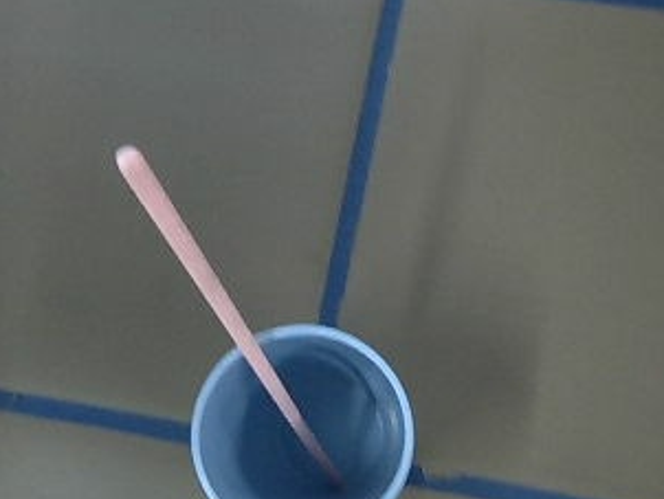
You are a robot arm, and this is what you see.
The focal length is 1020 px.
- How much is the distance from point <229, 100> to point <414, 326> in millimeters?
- ~141 mm.
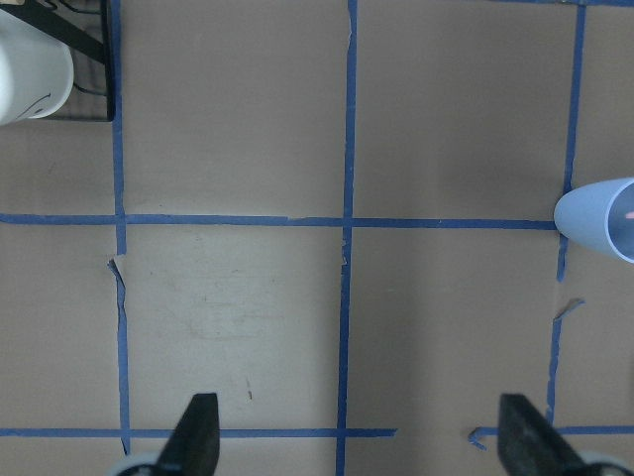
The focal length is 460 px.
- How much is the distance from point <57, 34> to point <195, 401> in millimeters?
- ~351 mm.
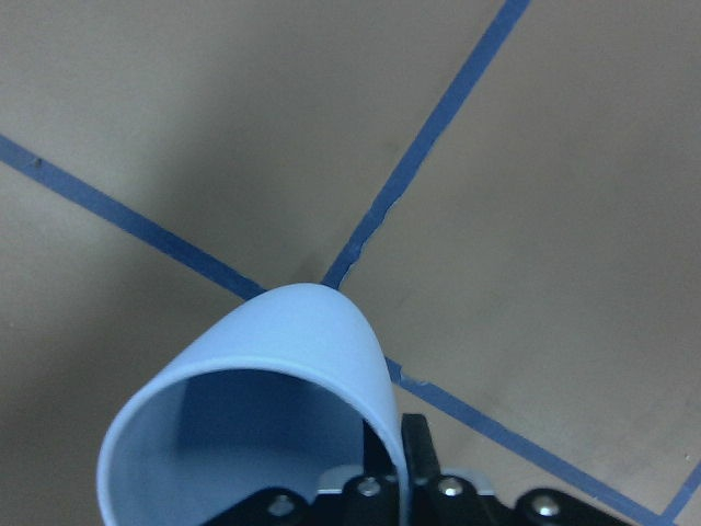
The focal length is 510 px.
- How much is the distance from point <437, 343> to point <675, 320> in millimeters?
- ~130 mm.
